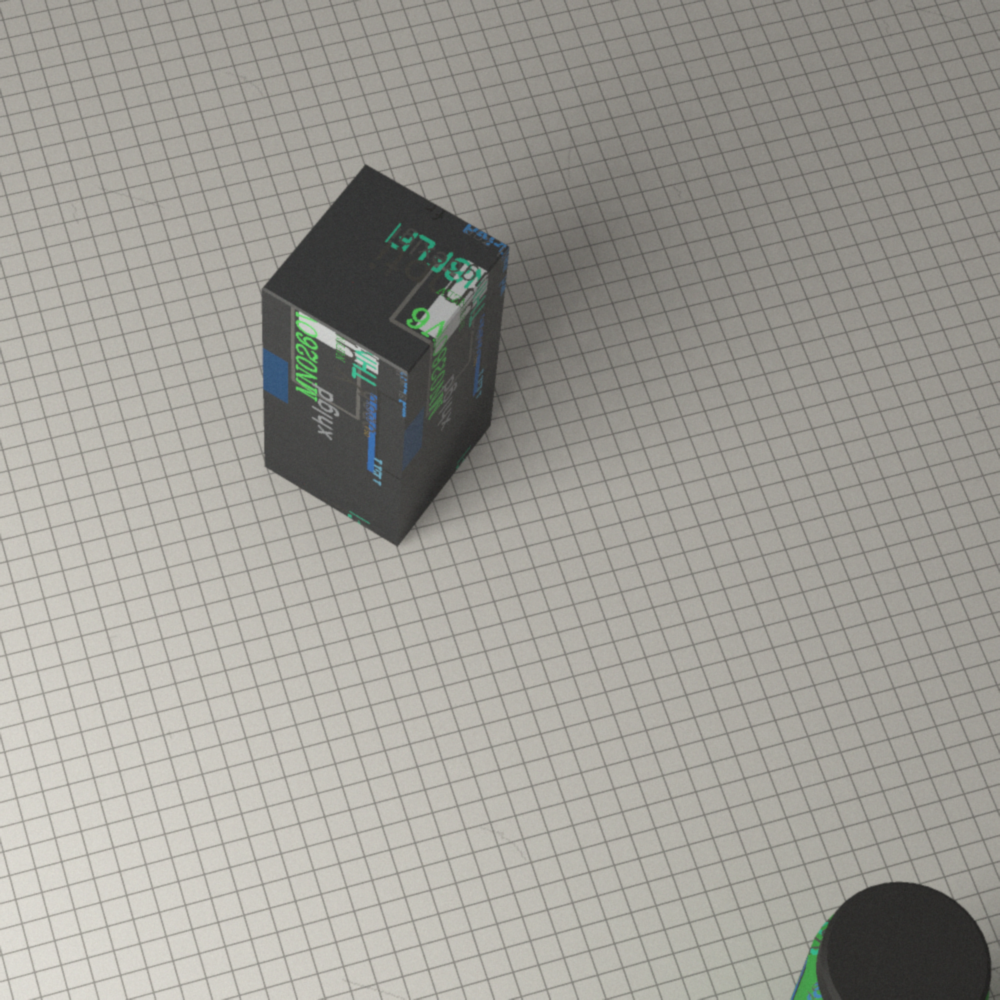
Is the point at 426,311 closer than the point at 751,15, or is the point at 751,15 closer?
the point at 426,311

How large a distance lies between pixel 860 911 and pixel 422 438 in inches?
10.14

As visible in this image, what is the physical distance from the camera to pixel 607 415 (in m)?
1.32

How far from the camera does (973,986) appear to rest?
1.10 metres

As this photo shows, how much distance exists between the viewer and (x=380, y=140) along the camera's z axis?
138.2 cm

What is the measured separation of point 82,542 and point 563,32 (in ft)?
1.07

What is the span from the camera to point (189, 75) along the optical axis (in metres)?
1.39

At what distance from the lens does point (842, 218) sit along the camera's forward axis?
1376 millimetres

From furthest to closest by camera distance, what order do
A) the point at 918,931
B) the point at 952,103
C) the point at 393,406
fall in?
the point at 952,103 → the point at 393,406 → the point at 918,931

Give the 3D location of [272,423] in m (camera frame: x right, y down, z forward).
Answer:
(-0.090, -0.030, 1.265)

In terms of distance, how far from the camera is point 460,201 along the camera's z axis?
53.91 inches

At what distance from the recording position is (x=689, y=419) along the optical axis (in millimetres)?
1323

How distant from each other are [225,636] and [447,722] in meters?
0.10

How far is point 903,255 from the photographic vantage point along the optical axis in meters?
1.37

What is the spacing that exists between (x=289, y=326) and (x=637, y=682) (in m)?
0.20

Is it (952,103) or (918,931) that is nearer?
(918,931)

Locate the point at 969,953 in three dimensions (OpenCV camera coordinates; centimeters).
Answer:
(16.3, 15.7, 110.9)

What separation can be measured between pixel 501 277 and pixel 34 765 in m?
0.26

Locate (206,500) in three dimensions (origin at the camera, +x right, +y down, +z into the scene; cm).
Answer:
(-11.9, 0.0, 129.2)

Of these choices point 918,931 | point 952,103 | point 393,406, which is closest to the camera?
point 918,931

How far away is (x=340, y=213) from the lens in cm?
120.1

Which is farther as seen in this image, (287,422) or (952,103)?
(952,103)

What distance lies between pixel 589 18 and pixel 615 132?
62mm
